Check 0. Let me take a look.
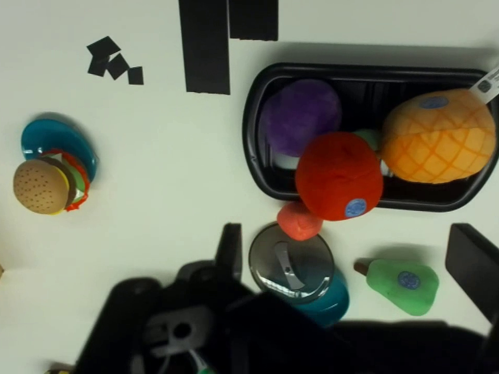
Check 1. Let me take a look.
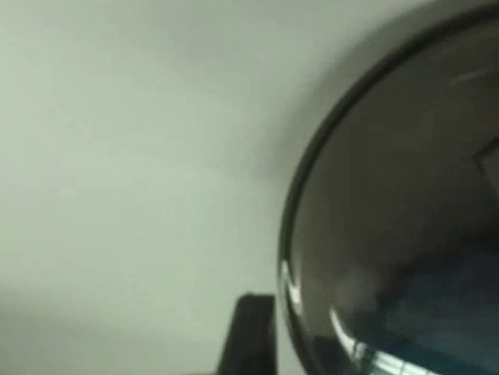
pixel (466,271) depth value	153 mm
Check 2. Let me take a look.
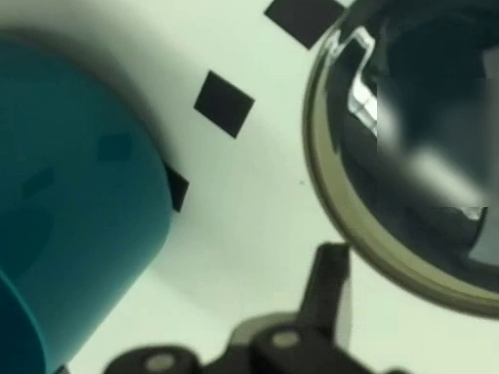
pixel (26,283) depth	223 mm
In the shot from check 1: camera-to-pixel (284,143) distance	177 mm
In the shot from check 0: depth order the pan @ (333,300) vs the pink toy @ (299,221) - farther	the pan
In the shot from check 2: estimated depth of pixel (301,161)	251 mm
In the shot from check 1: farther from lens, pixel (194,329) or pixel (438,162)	pixel (194,329)
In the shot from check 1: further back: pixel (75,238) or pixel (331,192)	pixel (75,238)
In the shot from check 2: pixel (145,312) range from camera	354 mm
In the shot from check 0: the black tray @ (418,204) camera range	401 mm
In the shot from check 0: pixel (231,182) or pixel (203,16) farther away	pixel (231,182)
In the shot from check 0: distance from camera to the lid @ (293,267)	469 mm
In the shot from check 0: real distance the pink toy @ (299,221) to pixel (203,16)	235 mm
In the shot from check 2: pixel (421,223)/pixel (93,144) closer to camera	pixel (421,223)
